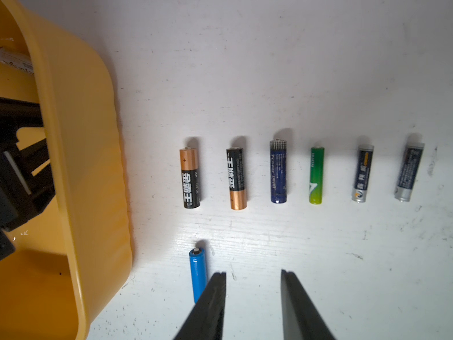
Horizontally, the blue battery at (x=278, y=144) is offset from the gripper to the right.
Viewed through the wrist-mounted camera, the blue battery at (x=278, y=144) is displaced vertically from the gripper's boresight by 1.5 in up.
The black-and-gold battery at (x=234, y=153) is located 3.4 in from the end effector's fingertips.
For the fingers to line up with the slim multi-coloured battery at (x=415, y=148), the hand should shift 4.7 in to the right.
Counting only the direction the gripper points, the slim multi-coloured battery at (x=415, y=148) is ahead of the jaw tips by 2.8 in.
The gripper-frame vertical offset from the gripper line to the slim multi-coloured battery at (x=415, y=148) comes out to 1.5 in up.
The fingertips would come level with the blue battery at (x=278, y=144) after a forward move of 3.0 in.
